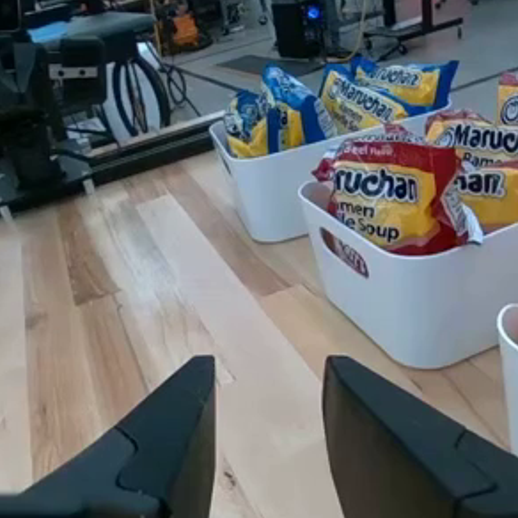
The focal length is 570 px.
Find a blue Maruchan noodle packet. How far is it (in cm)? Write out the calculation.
Position in the image: (415, 82)
Edge pixels: (356, 81), (448, 85)
Apparent size = sqrt((448 - 356)**2 + (85 - 81)**2) = 92 px
Real size ~ 8.7 cm
Distance = focal length * real size / apparent size = 570 * 8.7 / 92 = 53.9 cm
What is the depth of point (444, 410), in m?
0.298
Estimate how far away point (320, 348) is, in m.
0.366
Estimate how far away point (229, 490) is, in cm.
28.7
